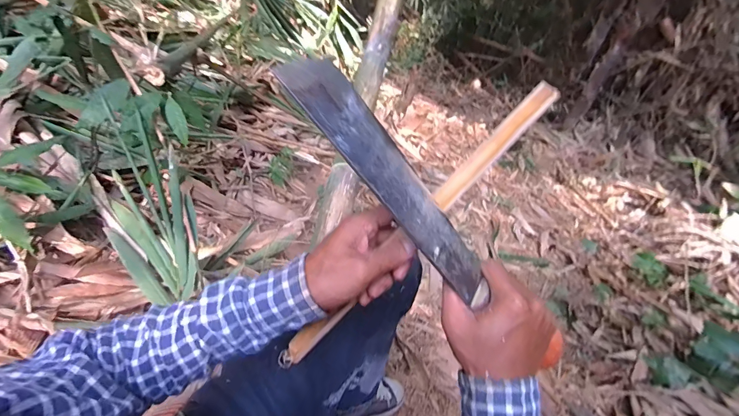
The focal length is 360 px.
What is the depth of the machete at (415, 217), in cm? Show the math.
Endpoints: (303, 58), (303, 358)
Actual span ≈ 25.8 cm
Span in pixels = 358 − 58 = 300 px
Depth = focal length × actual span ÷ span in pixels = 360 × 25.8 ÷ 300 = 31.0 cm
